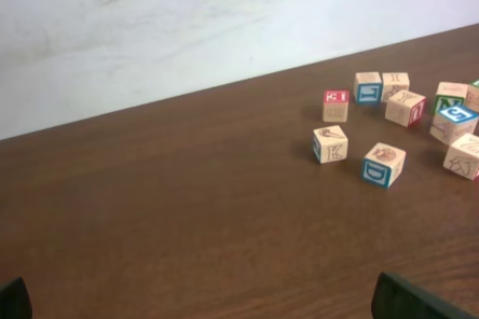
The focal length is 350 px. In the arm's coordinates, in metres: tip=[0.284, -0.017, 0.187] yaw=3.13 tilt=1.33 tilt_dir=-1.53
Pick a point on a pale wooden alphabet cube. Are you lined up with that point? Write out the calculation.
Pale wooden alphabet cube: pixel (473, 151)
Where the gripper would land, going straight down: below the picture
Gap right in the picture: about 0.238 m
Gap up in the picture: about 0.224 m
Picture right, in the arm's axes = (cos(yaw), sin(yaw)) = (cos(3.13), sin(3.13)) = (-1.000, 0.012)
Picture up, in the arm's axes = (-sin(yaw), cos(yaw)) = (-0.012, -1.000)
Move = gap right * picture right + gap up * picture up = 0.238 * (-1.000, 0.012) + 0.224 * (-0.012, -1.000) = (-0.241, -0.221) m
Target = tip + move = (0.284, -0.017) + (-0.241, -0.221) = (0.043, -0.238) m
Distance to move = sqrt((-0.241)^2 + (-0.221)^2) = 0.327 m
Lined up (within 0.02 m)? 0.327 >= 0.02, so no
